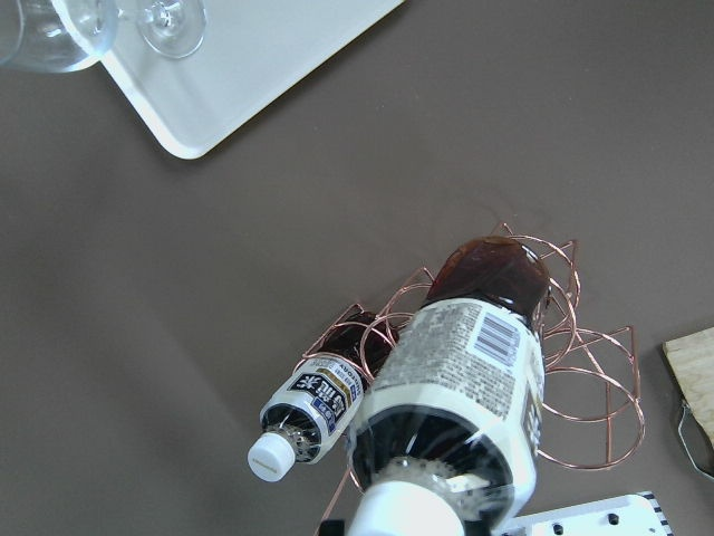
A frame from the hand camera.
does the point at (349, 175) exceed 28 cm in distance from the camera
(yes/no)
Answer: Yes
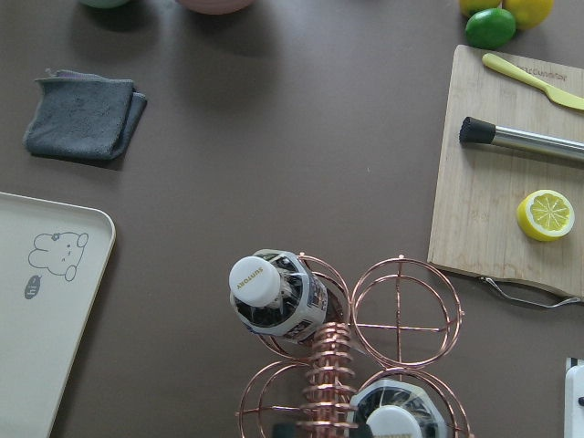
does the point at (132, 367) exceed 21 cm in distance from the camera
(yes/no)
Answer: Yes
